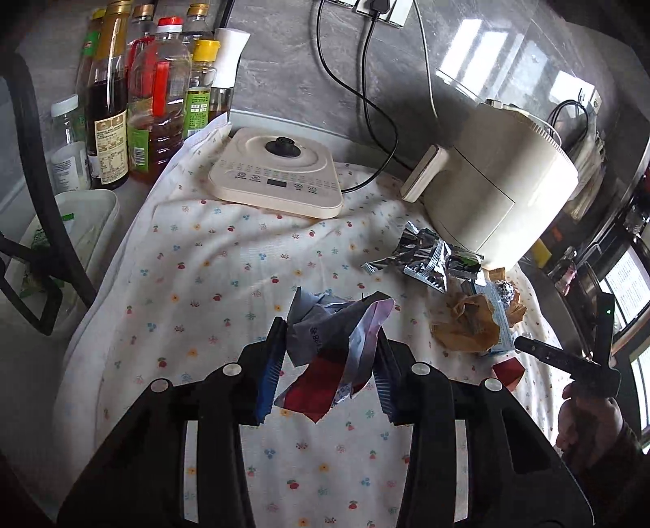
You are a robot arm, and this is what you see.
the spot at (492, 172) depth: 28.2 cm.
the spot at (137, 164) observed depth: 23.3 cm.
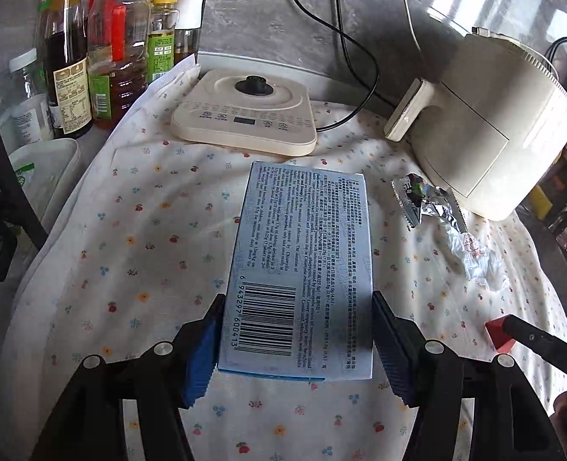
the spot at (384, 339) depth: 9.0 cm.
the spot at (394, 309) observed depth: 18.9 cm.
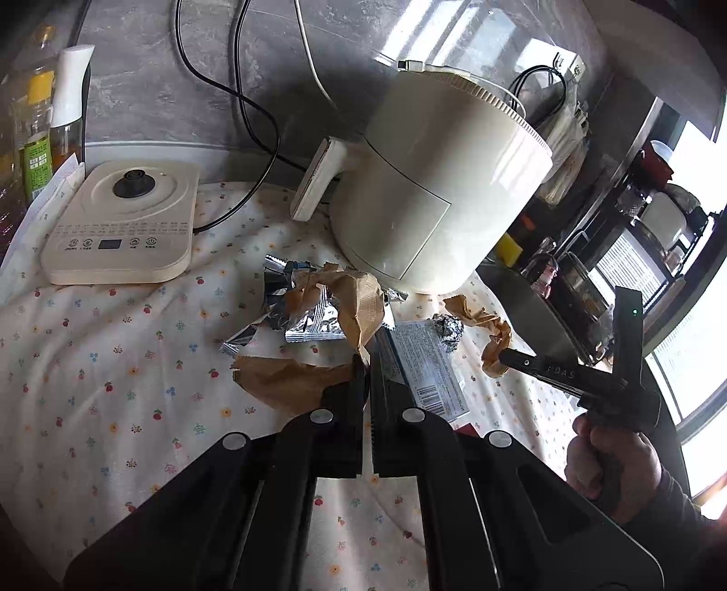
the spot at (322, 82) depth: 32.1 cm.
the spot at (313, 448) observed depth: 6.5 cm.
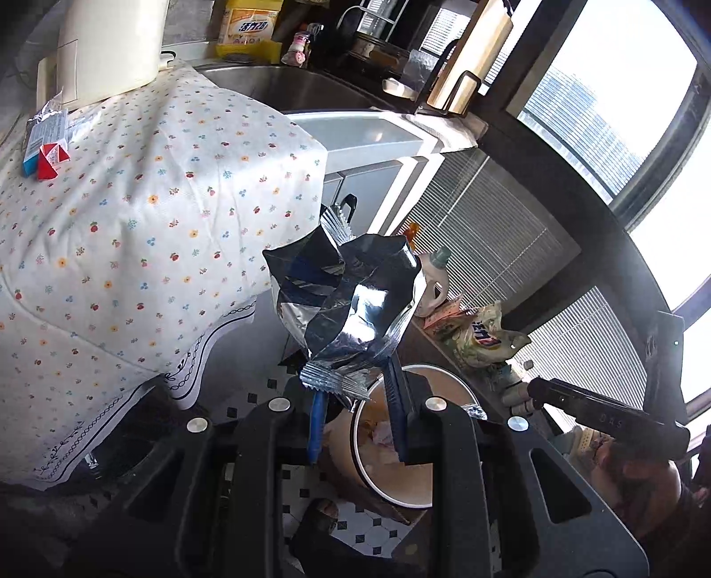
the spot at (534, 168) depth: 52.5 cm.
the spot at (193, 162) observed depth: 18.3 cm.
